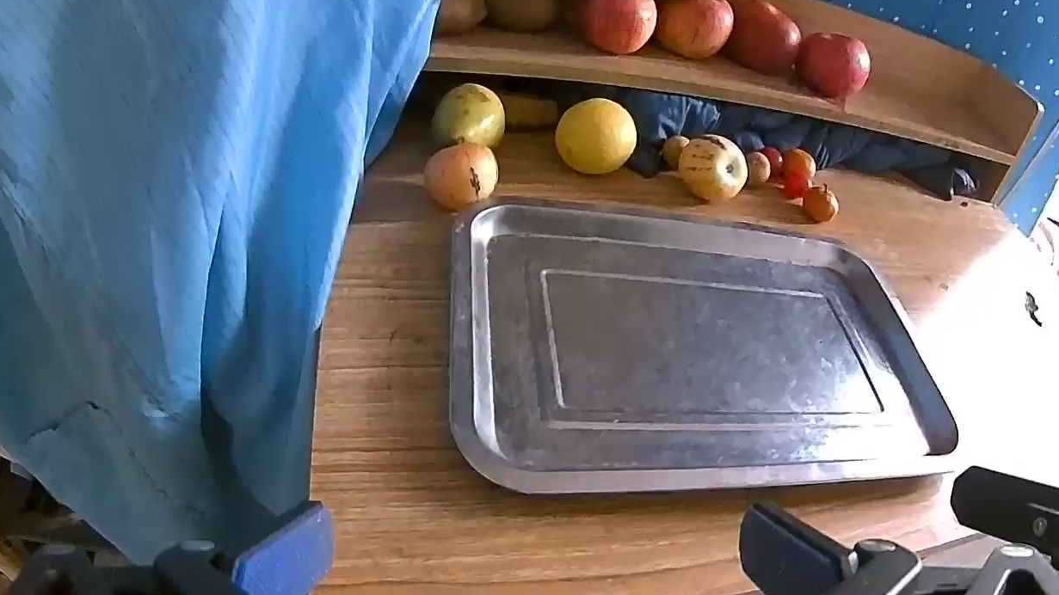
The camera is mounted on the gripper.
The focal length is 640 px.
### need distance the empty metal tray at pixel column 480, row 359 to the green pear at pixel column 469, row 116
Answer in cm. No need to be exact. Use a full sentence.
Going straight from the empty metal tray to the green pear covers 19 cm.

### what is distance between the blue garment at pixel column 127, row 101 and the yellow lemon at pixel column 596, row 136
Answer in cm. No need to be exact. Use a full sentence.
The blue garment and the yellow lemon are 31 cm apart.

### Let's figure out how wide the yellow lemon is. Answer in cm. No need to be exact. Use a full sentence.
The real width of the yellow lemon is roughly 6 cm.

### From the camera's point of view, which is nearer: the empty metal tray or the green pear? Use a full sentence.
In this photo, of the empty metal tray and the green pear, the one closer to the camera is the empty metal tray.

